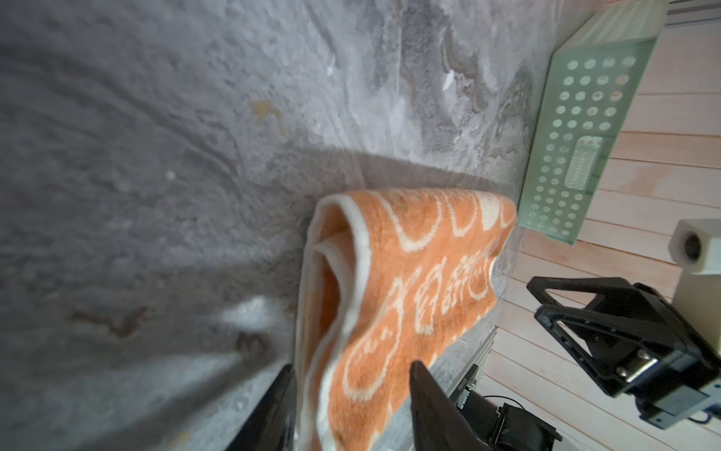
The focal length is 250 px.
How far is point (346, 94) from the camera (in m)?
0.091
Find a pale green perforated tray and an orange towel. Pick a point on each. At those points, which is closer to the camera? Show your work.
Pale green perforated tray: pixel (599, 63), depth ≈ 26.7 cm
Orange towel: pixel (404, 249), depth ≈ 10.1 cm
Compare the depths: 10.1 < 26.7
Closer: orange towel
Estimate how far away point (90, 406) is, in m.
0.061
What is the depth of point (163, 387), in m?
0.072
